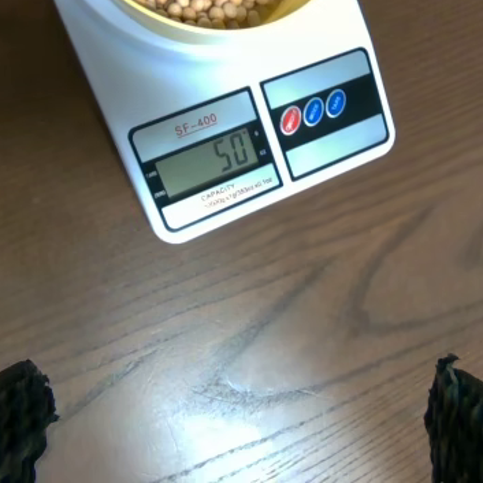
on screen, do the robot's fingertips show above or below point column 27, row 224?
below
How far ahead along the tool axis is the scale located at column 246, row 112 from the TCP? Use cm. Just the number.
16.4
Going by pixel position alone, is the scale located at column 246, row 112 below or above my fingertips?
above
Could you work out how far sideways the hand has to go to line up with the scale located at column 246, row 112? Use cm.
right 0.2
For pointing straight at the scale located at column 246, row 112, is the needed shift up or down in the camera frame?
up
